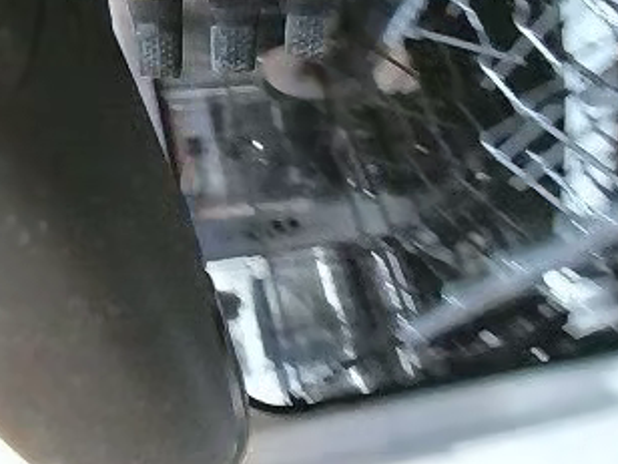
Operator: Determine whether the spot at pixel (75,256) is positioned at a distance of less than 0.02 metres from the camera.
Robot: no
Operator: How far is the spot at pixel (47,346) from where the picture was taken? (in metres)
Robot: 0.060 metres.
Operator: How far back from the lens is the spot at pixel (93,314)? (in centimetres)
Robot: Approximately 6.1 centimetres.
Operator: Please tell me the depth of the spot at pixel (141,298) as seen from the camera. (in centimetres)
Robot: 6.4 centimetres.
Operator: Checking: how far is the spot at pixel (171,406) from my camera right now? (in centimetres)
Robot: Roughly 7.7 centimetres from the viewpoint.
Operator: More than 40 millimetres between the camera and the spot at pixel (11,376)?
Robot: yes
